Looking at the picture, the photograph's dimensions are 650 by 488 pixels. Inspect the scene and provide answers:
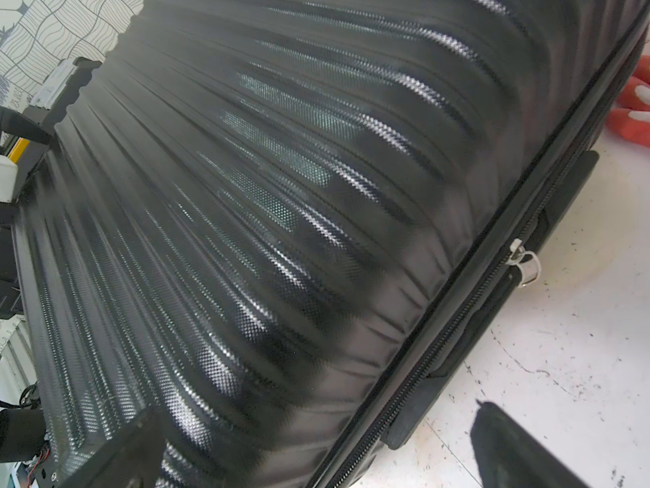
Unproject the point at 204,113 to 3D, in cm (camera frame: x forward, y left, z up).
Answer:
(16.3, 6.1, 6.1)

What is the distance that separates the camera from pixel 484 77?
4.35 inches

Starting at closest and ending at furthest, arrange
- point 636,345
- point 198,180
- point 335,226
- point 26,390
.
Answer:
1. point 335,226
2. point 198,180
3. point 636,345
4. point 26,390

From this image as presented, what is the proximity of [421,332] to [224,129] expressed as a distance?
13.0 cm

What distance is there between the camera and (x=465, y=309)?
0.18 metres

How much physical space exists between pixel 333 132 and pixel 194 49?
0.428 ft

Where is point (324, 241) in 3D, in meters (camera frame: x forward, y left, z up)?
(0.114, 0.000, 0.001)

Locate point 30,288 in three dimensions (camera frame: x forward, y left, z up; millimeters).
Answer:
(208, 190, -27)

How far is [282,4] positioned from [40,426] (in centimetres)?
62.1

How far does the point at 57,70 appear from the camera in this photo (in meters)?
0.56

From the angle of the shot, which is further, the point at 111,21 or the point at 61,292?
the point at 111,21

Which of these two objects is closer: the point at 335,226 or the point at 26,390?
the point at 335,226

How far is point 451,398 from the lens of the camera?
0.896 feet

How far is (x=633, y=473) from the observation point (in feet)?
0.70

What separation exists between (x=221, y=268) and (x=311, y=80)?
3.06 inches

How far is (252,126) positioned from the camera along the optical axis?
0.14 m

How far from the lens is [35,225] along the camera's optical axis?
241 mm

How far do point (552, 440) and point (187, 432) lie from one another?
24.4 centimetres

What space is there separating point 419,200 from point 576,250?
229 mm

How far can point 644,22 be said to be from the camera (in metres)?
0.16

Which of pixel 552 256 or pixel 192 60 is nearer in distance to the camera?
pixel 192 60

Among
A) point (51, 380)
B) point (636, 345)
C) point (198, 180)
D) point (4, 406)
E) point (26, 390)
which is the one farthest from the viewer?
point (26, 390)

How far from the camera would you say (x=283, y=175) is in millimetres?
124
